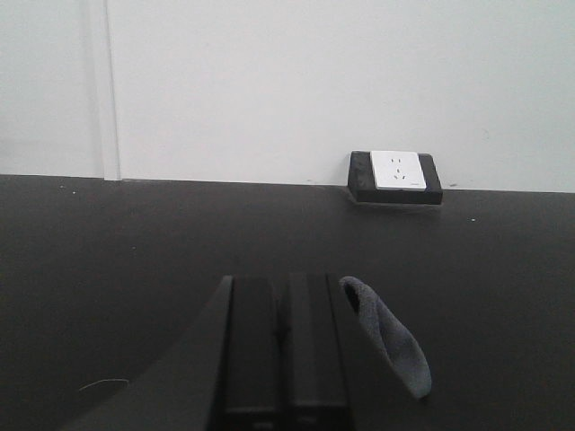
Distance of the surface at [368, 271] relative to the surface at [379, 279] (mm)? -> 21
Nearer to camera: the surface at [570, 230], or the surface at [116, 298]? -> surface at [116, 298]
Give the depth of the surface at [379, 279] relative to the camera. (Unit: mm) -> 512
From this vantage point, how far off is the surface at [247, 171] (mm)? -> 824
